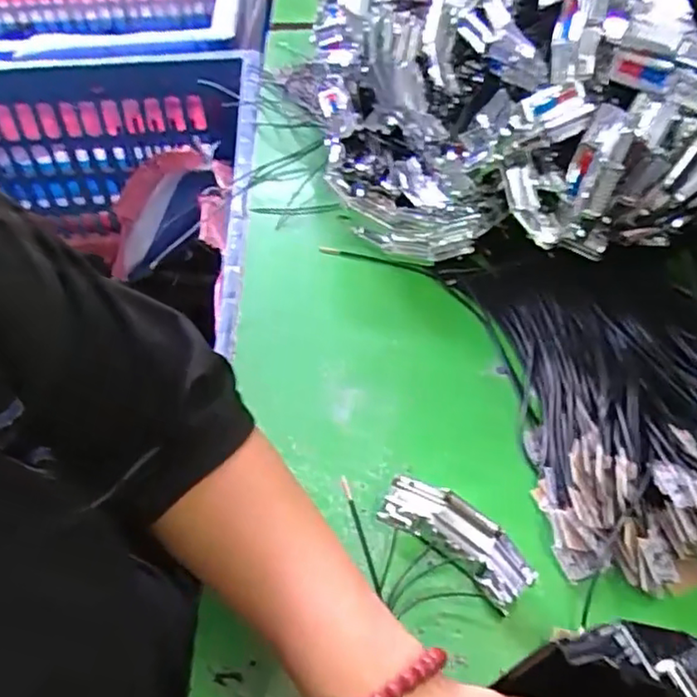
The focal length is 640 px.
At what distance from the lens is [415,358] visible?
1.680 feet

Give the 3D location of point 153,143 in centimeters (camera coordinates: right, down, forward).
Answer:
(-30.6, -32.1, 101.0)

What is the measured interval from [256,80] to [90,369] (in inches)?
25.81

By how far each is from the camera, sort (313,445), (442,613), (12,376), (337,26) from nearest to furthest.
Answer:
(12,376), (442,613), (313,445), (337,26)

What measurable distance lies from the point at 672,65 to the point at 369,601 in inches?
15.30

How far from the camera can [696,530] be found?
37.7 centimetres

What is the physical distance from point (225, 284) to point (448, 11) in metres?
0.30

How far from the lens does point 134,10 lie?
157.1 centimetres

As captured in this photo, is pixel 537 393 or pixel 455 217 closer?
pixel 537 393

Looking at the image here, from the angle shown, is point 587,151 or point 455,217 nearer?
point 587,151

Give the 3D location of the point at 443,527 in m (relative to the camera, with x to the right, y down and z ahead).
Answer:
(0.060, 0.112, 0.403)

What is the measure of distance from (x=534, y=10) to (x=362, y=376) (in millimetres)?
316

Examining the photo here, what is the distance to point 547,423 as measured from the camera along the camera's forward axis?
1.531 feet

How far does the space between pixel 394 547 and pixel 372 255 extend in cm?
27.4

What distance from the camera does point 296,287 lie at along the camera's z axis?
1.887 feet

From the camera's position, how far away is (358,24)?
539 millimetres

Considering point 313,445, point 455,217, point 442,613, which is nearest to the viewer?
point 442,613

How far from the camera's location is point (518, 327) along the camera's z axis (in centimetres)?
51.4

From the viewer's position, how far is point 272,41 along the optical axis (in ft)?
2.97

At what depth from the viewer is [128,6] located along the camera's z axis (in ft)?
5.11

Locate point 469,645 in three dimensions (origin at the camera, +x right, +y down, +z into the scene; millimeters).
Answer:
(70, 173, 374)

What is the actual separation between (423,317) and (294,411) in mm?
139

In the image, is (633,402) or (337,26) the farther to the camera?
(337,26)
